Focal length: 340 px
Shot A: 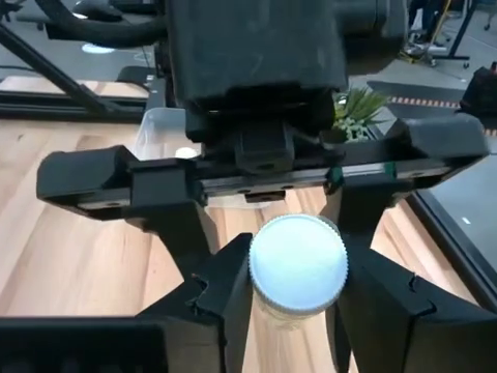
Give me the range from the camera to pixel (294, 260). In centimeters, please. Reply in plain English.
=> It's roughly 9.4 centimeters from the lens.
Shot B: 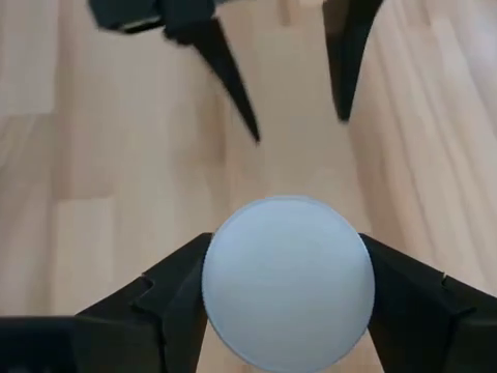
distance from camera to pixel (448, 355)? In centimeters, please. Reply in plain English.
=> It's about 6.0 centimeters away.
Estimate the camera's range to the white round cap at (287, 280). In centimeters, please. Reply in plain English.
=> It's roughly 9.2 centimeters from the lens.
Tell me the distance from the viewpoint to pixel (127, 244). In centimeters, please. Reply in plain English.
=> The camera is 25.7 centimeters from pixel (127, 244).
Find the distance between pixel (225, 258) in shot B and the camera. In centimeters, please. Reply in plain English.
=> It's roughly 9.4 centimeters from the lens.
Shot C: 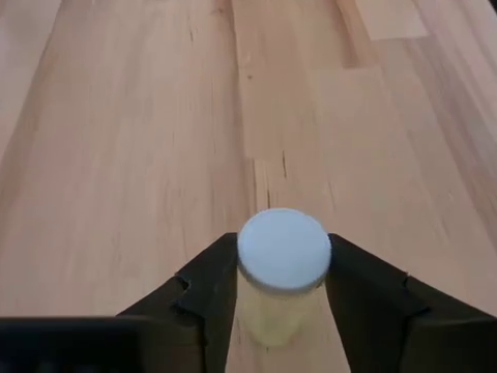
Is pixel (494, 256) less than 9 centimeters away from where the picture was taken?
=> no
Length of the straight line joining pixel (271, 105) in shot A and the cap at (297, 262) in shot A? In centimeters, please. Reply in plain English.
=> Roughly 5.7 centimeters in a straight line.
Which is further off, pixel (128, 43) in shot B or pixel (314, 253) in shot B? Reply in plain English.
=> Pixel (128, 43) in shot B is farther.
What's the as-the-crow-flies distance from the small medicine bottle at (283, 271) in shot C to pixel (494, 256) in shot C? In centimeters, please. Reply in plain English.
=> They're about 12.2 centimeters apart.
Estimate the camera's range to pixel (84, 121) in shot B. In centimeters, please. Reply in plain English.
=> Maybe 28.6 centimeters.
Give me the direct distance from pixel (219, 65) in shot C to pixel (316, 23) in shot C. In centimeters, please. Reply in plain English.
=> roughly 8.1 centimeters
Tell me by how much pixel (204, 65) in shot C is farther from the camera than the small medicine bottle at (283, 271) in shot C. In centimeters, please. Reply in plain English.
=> Depth difference is 13.7 centimeters.
